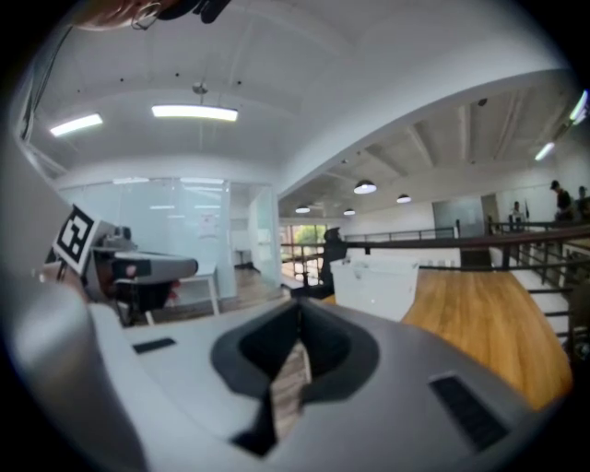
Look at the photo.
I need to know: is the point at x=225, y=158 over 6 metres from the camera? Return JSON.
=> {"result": false}
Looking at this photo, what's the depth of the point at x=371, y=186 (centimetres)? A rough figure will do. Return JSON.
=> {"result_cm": 300}
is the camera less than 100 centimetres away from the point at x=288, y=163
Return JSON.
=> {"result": false}
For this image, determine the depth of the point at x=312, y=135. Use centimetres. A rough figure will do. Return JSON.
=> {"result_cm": 206}
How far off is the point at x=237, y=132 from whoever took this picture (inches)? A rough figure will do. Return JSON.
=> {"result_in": 106}
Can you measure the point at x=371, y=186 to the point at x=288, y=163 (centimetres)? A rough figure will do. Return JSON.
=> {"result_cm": 203}
